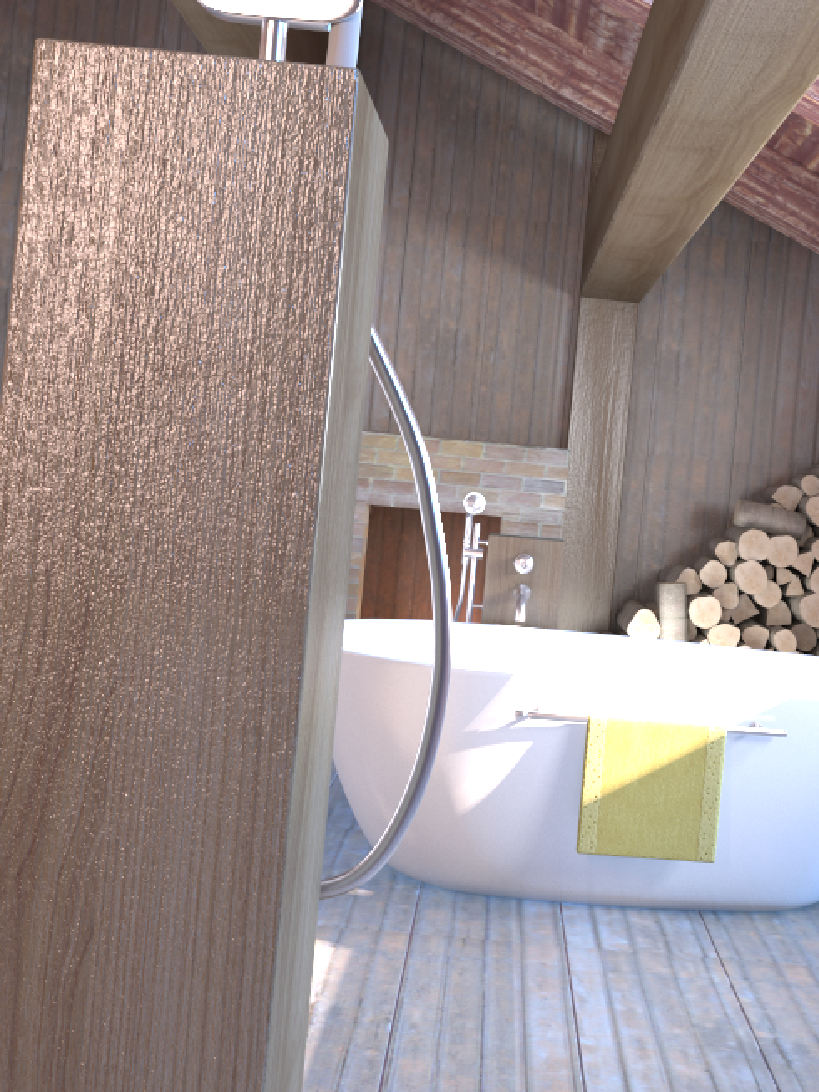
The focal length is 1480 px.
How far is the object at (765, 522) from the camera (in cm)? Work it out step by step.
Opposite edges: (733, 514), (807, 524)
True span ~ 31.7 cm
Span in pixels = sqrt((807 - 733)**2 + (524 - 514)**2) = 75 px
Distance = focal length * true span / span in pixels = 1480 * 31.7 / 75 = 625.5 cm
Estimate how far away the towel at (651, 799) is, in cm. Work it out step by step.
Opposite edges: (582, 787), (720, 799)
True span ~ 36.4 cm
Span in pixels = sqrt((720 - 582)**2 + (799 - 787)**2) = 139 px
Distance = focal length * true span / span in pixels = 1480 * 36.4 / 139 = 387.6 cm
